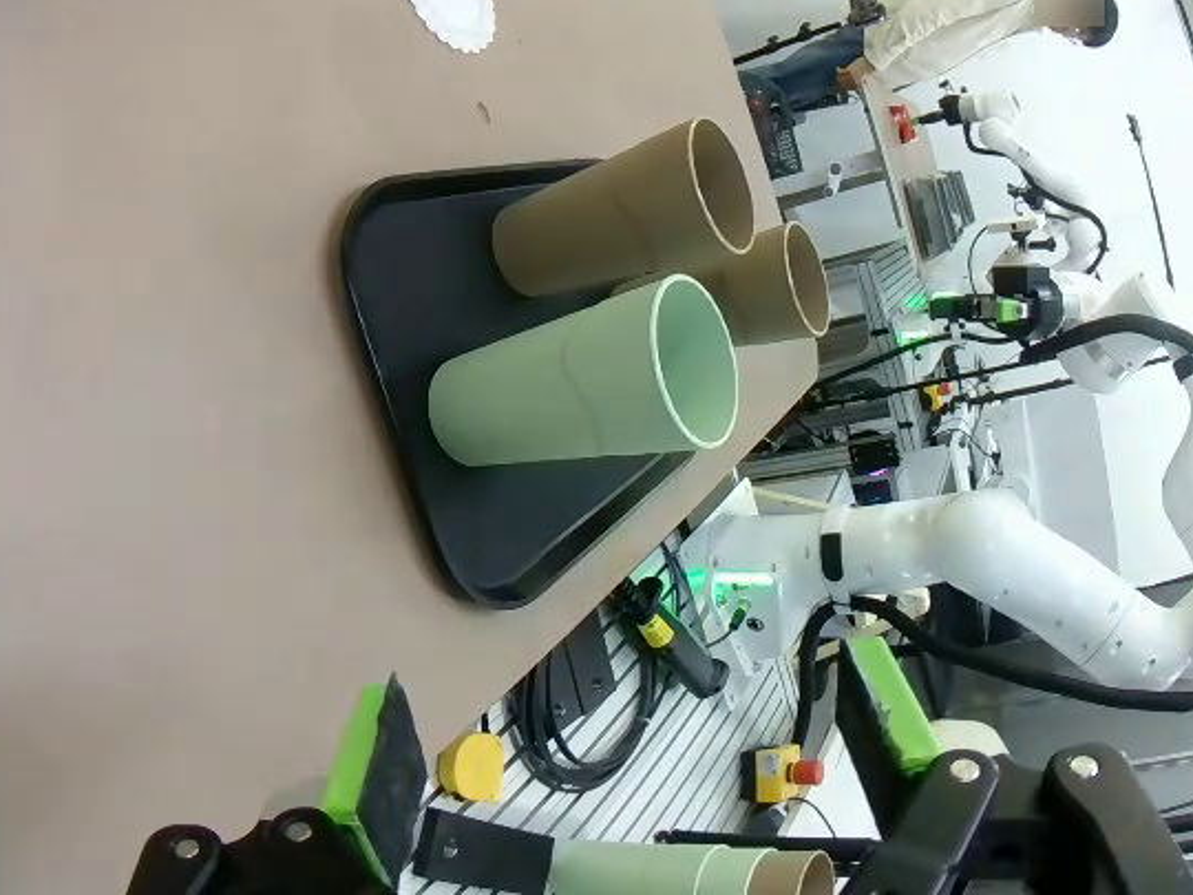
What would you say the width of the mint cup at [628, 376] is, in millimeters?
Roughly 70 mm.
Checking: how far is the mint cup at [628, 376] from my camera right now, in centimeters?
Roughly 36.1 cm.
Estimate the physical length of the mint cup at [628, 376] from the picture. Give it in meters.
Roughly 0.169 m.
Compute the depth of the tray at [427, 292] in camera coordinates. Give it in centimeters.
Roughly 46.0 cm.
